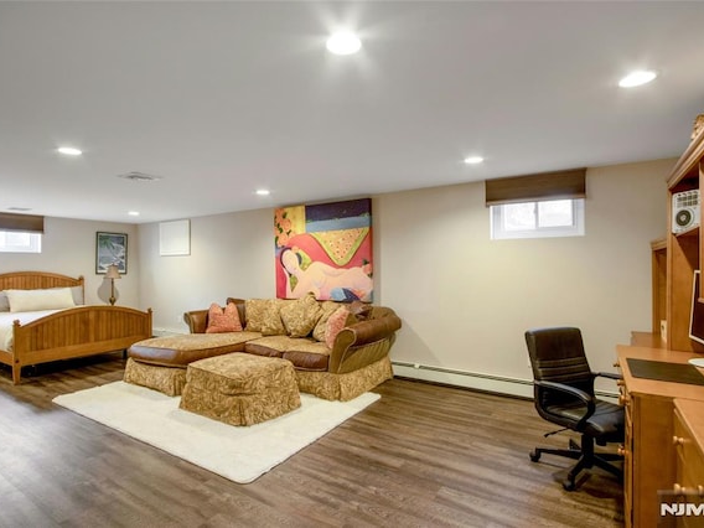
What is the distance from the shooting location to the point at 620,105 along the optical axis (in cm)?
229

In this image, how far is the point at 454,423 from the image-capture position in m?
3.41

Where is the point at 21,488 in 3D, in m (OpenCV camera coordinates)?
(-2.10, 1.43, 2.32)

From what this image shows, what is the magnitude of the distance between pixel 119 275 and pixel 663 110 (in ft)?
26.5

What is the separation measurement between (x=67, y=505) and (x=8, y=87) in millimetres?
2365

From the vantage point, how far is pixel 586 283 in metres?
3.76

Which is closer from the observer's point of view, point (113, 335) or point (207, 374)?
point (207, 374)

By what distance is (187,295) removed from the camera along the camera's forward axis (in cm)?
692

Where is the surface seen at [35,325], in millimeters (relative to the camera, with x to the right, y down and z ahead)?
(-4054, 785, 4669)

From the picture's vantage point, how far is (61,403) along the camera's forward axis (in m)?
3.82

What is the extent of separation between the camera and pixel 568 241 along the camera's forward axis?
3.83 metres

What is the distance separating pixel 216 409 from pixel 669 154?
4583 millimetres

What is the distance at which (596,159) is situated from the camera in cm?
344

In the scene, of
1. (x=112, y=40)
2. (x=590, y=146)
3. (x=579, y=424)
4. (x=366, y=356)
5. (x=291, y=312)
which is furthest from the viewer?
(x=291, y=312)

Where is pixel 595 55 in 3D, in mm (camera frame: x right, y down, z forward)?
(1084, -932, 1714)

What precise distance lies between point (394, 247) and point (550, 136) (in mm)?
2299

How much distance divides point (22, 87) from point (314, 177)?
250cm

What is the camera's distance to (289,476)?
252 centimetres

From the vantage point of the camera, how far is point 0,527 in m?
1.98

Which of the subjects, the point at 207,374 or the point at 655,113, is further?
the point at 207,374

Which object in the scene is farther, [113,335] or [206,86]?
[113,335]

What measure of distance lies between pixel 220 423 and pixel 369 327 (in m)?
1.77

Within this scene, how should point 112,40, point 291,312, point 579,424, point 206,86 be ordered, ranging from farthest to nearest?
point 291,312
point 579,424
point 206,86
point 112,40
